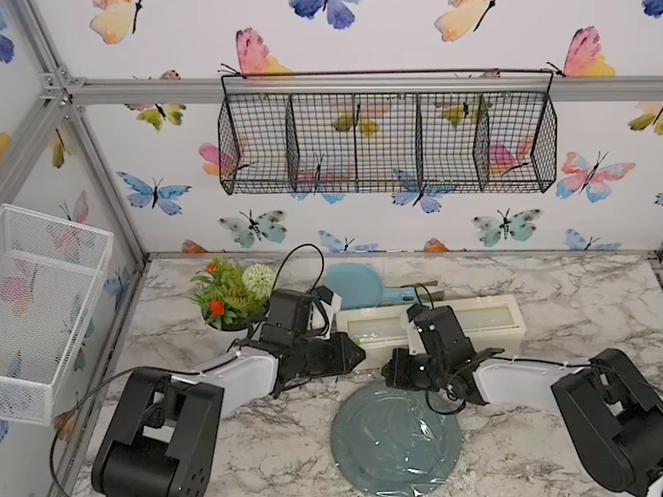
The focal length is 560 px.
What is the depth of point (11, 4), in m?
0.827
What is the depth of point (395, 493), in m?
0.874
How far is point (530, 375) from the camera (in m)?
0.661
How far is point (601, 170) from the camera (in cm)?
111.2
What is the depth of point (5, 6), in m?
0.826
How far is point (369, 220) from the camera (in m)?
1.218
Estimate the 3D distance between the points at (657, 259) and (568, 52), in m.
0.551
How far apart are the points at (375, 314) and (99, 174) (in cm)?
59.4
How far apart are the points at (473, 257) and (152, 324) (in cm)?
69.3
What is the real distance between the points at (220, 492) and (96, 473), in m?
0.410
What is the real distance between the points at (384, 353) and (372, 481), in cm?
21.9
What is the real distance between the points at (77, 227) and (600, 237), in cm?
103.2
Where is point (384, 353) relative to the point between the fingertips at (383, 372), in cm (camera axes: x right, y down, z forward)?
0.2, -3.7, -3.8
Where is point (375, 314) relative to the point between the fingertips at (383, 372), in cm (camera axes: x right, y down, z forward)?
-1.5, -10.5, 1.0
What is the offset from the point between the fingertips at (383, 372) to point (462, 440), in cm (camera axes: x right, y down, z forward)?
13.5, 11.0, -6.8
